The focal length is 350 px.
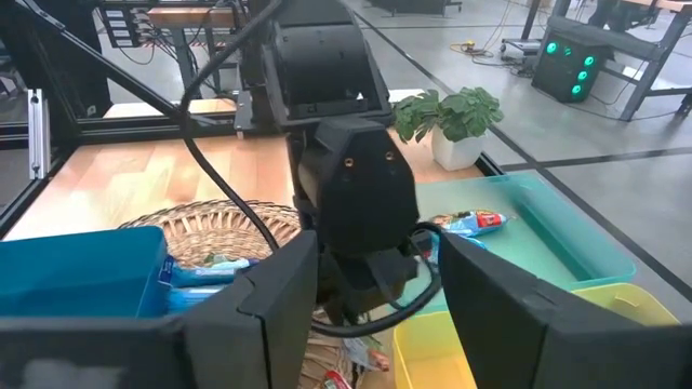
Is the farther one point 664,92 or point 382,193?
point 664,92

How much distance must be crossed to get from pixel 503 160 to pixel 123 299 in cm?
230.4

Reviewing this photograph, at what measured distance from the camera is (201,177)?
0.576 m

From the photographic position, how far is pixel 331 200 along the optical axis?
0.189 meters

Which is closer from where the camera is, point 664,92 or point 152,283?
point 152,283

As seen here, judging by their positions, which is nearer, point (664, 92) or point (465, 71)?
point (664, 92)

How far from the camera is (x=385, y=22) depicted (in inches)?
201.12

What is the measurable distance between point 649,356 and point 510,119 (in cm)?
308.9

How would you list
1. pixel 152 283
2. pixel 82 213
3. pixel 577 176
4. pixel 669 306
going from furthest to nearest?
pixel 577 176, pixel 669 306, pixel 82 213, pixel 152 283

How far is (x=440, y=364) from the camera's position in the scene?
0.335 metres

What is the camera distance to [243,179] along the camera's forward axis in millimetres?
574

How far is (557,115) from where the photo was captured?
2.897 metres

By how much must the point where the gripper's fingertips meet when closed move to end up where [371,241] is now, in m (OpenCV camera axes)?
(0.004, 0.009, 0.090)

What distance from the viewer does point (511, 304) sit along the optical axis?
68 mm

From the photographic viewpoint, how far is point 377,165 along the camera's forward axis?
19.0 cm

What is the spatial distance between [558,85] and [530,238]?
3399 millimetres

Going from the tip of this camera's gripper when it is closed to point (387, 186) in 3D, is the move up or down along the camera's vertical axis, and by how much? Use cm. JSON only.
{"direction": "up", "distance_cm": 2.2}

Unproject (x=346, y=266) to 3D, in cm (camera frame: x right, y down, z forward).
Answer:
(0.1, 4.4, 21.1)

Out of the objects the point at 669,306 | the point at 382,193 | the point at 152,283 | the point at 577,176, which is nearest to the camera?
the point at 382,193

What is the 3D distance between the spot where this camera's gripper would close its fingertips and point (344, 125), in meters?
0.102

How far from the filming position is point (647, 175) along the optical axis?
2.168 metres

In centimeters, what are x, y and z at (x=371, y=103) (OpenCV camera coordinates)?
(1.8, -6.2, 24.2)

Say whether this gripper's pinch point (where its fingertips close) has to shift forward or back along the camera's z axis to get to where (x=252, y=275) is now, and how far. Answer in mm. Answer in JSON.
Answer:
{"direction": "back", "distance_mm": 34}

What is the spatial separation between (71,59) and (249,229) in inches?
17.37

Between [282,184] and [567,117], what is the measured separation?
306.1cm

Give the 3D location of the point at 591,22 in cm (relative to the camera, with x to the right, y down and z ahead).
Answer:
(236.2, -163.6, 331.0)

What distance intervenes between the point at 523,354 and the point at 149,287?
34.3cm
